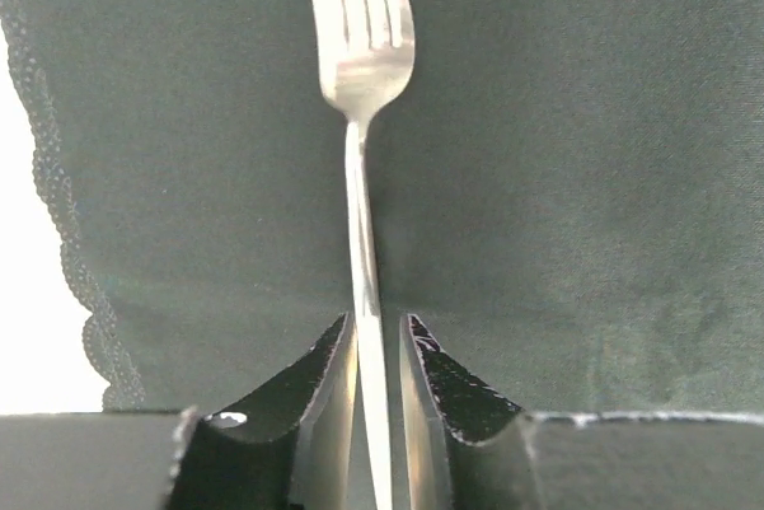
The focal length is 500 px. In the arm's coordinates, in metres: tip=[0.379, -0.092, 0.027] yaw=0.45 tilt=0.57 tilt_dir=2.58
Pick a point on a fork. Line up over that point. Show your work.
Fork: pixel (360, 70)
Spot straight below the gripper: (387, 309)
Offset right in the picture: about -0.005 m
Offset up in the picture: about 0.070 m
Picture right, in the arm's axes = (cos(yaw), sin(yaw)) = (cos(0.45), sin(0.45)) = (0.900, 0.435)
Picture up, in the arm's axes = (-sin(yaw), cos(yaw)) = (-0.435, 0.900)
Move = offset right * picture right + offset up * picture up = -0.005 * (0.900, 0.435) + 0.070 * (-0.435, 0.900) = (-0.035, 0.061) m
New position = tip + move = (0.379, -0.092) + (-0.035, 0.061) = (0.344, -0.031) m
Distance to move = sqrt((-0.035)^2 + 0.061^2) = 0.070 m
Already lined up (within 0.02 m)? 0.070 >= 0.02, so no
